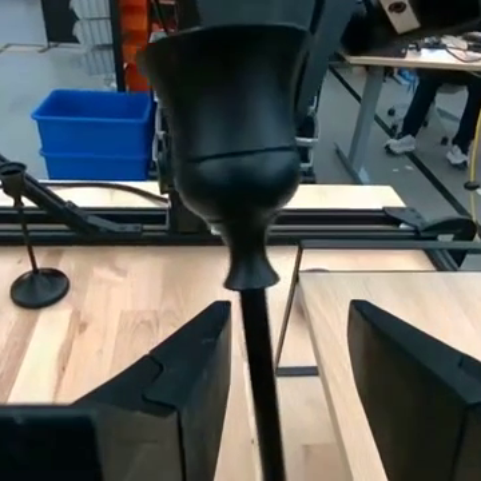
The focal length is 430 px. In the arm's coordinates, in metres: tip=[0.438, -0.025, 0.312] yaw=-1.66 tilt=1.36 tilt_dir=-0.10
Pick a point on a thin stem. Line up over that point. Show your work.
Thin stem: at (257, 374)
Where the gripper would land: (288, 317)
Offset right in the image: about -0.008 m
Offset up in the image: about -0.019 m
Image right, in the arm's axes = (cos(yaw), sin(yaw)) = (cos(-1.66), sin(-1.66)) = (-0.089, -0.996)
Image up, in the arm's axes = (-sin(yaw), cos(yaw)) = (0.996, -0.089)
Move = offset right * image right + offset up * image up = -0.008 * (-0.089, -0.996) + (-0.019) * (0.996, -0.089) = (-0.018, 0.010) m
New position = tip + move = (0.438, -0.025) + (-0.018, 0.010) = (0.420, -0.015) m
Length of the move = sqrt((-0.018)^2 + 0.010^2) = 0.021 m
Lined up before moving (within 0.02 m)? 0.021 >= 0.02, so no
